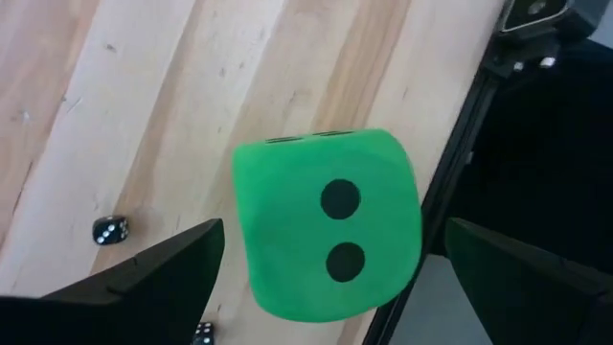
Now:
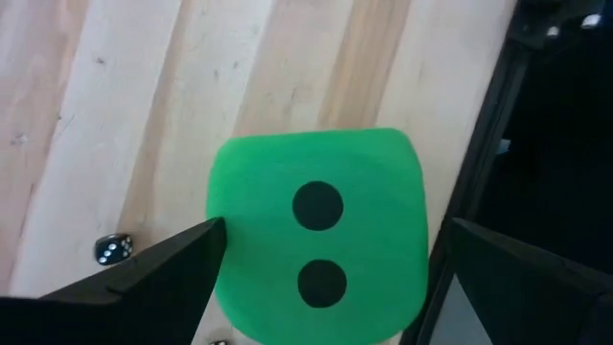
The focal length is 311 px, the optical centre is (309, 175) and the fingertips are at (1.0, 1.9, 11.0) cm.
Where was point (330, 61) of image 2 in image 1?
[329, 71]
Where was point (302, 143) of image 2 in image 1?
[323, 146]
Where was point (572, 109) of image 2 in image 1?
[527, 130]
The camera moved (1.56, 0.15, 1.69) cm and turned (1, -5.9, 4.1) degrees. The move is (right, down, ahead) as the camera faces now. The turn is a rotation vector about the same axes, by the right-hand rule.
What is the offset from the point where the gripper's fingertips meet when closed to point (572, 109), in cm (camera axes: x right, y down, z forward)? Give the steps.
Match in image 1: (527, 130)
Lens distortion: small
Corrected for the turn = (527, 130) rotated by (-1, 5.9, -4.1) degrees = (574, 114)
Shift in y = 114 - 109 = 5 px, too small to triangulate
Estimated depth ≈ 19.7 cm
Right of the camera ≈ 16.9 cm
Down from the camera ≈ -4.2 cm
From the fingertips = (right, down, depth) - fingertips = (16.9, -4.2, 19.7) - (1.0, 1.9, 11.0) = (15.9, -6.1, 8.7) cm
Would the fingertips close on that exact spot? no
